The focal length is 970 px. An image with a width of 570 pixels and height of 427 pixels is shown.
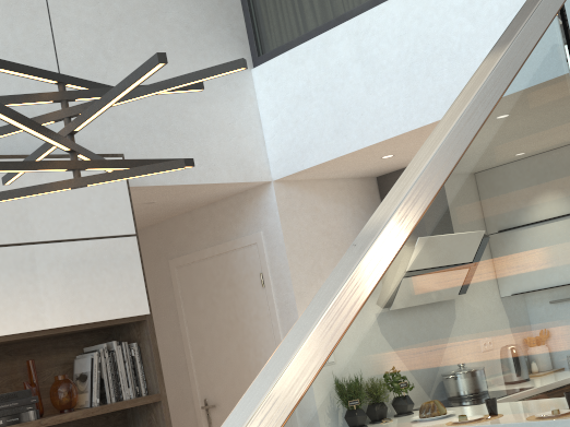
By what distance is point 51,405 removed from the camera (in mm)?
4513

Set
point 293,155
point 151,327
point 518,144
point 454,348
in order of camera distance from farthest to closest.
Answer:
point 293,155, point 151,327, point 518,144, point 454,348

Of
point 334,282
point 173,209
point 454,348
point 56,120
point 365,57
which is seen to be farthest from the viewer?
point 173,209

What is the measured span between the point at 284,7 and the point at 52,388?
269cm

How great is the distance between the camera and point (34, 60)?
4.90 metres

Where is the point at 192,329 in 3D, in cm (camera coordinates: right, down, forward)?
(-62, 78, 649)

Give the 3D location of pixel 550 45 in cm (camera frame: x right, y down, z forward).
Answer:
(26, -17, 97)

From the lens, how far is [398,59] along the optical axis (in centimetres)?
514

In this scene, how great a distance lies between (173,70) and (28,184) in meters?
1.47

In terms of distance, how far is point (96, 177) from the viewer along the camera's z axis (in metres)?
2.69

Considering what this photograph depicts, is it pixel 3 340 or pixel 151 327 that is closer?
pixel 3 340

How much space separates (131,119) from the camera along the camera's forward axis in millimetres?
5234

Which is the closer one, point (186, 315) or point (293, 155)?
point (293, 155)

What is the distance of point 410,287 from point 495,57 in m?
0.27

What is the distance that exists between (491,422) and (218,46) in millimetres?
5190

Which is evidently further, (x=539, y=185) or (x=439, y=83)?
(x=439, y=83)

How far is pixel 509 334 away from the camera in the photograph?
82 centimetres

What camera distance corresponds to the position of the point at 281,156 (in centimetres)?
580

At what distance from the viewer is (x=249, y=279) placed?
605 cm

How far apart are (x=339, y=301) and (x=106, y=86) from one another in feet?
7.69

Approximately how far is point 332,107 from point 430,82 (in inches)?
27.0

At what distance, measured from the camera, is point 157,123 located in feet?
17.6

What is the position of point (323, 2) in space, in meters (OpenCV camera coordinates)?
(0.22, -1.19, 5.56)
